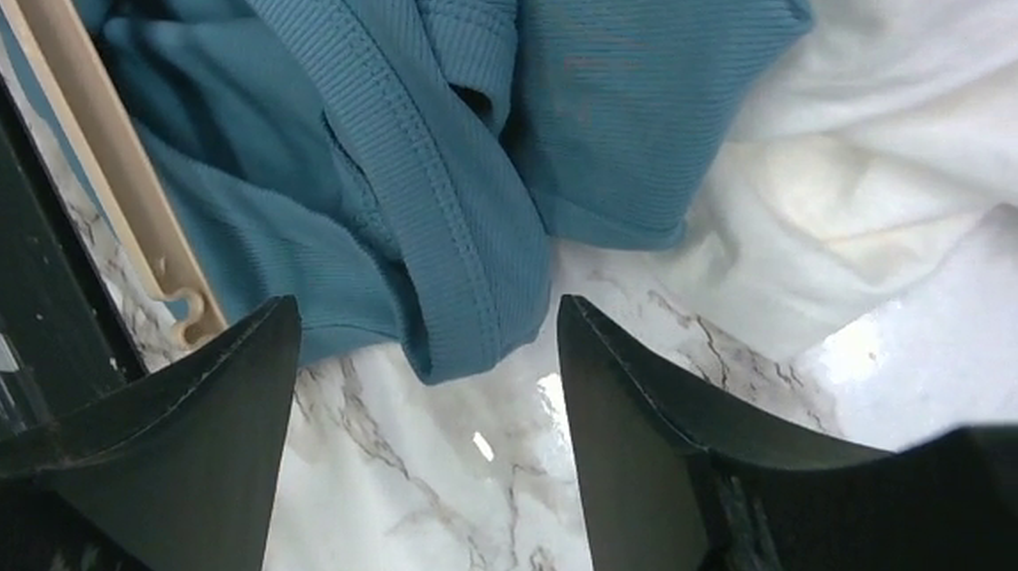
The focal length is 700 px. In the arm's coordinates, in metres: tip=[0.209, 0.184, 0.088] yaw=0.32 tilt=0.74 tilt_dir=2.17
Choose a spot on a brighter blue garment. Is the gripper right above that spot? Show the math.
Brighter blue garment: pixel (417, 31)
Spot straight below the gripper: (453, 284)
Error right in the image ≈ -0.005 m
Error up in the image ≈ 0.060 m
Image right, in the arm's axes = (cos(yaw), sin(yaw)) = (cos(0.32), sin(0.32)) = (0.949, 0.315)
Image up, in the arm's axes = (-sin(yaw), cos(yaw)) = (-0.315, 0.949)
Move = error right · image right + error up · image up = -0.005 · (0.949, 0.315) + 0.060 · (-0.315, 0.949) = (-0.024, 0.055) m
Goal = tip + move = (0.209, 0.184) + (-0.024, 0.055) = (0.185, 0.239) m
Length of the move = √((-0.024)² + 0.055²) = 0.060 m
Lined up (within 0.02 m)? 0.060 ≥ 0.02, so no
